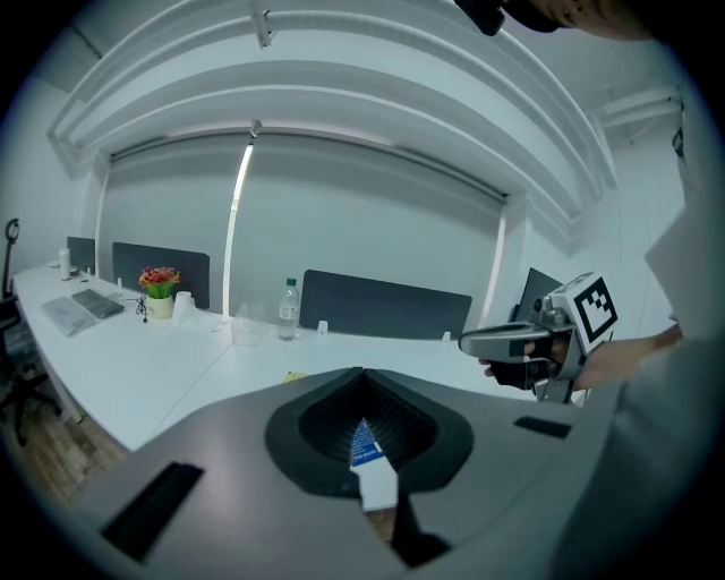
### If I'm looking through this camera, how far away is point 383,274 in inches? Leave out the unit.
38.5

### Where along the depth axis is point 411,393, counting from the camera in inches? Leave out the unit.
2.8

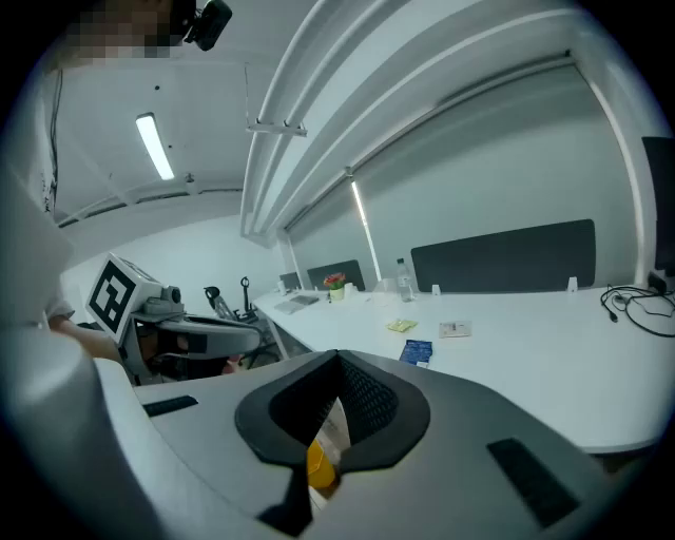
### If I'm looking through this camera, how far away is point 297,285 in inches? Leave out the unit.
81.9

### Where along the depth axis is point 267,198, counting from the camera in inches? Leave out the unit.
86.6

